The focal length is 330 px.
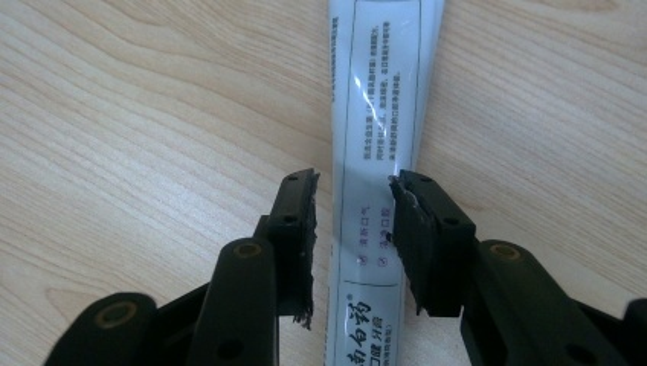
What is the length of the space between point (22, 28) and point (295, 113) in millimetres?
126

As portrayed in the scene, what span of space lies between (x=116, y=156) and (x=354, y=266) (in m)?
0.11

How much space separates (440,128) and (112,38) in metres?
0.15

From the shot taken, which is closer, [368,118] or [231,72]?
[368,118]

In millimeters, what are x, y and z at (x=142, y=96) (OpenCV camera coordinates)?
(-78, -37, 144)

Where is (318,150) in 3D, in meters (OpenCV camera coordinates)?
(-0.002, -0.014, 0.140)

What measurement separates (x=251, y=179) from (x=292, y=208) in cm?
6.7

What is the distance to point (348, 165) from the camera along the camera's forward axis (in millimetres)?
117

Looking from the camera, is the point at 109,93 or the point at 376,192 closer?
the point at 376,192

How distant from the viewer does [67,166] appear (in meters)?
0.15

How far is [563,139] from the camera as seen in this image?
13.4 cm

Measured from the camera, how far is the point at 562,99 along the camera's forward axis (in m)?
0.13

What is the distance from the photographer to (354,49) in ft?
0.40

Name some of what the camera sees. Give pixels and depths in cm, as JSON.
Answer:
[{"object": "white toothpaste tube", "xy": [377, 92], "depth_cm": 11.7}]

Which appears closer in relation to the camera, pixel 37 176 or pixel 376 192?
pixel 376 192

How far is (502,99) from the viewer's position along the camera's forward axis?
0.442 feet

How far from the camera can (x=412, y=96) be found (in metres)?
0.12

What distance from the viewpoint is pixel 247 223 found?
0.14 metres
